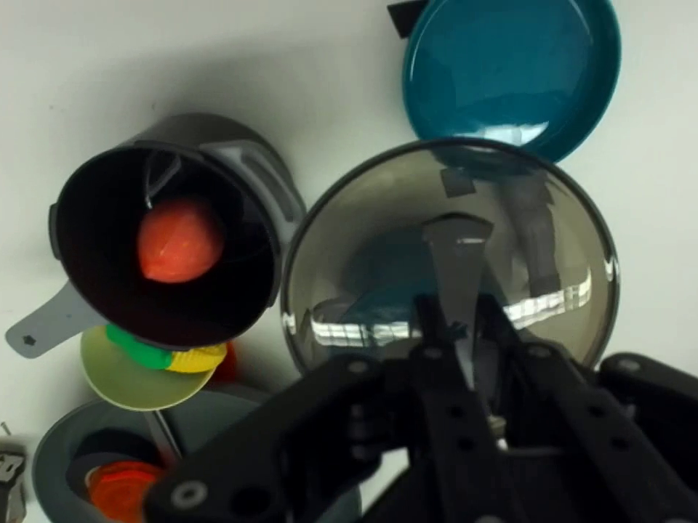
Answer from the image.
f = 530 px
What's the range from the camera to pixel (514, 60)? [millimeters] 297
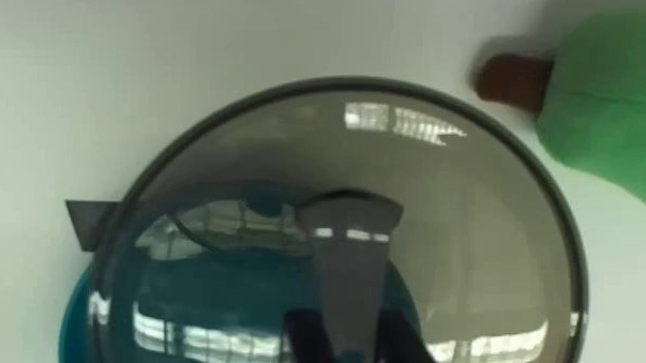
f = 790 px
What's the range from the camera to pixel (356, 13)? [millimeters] 237
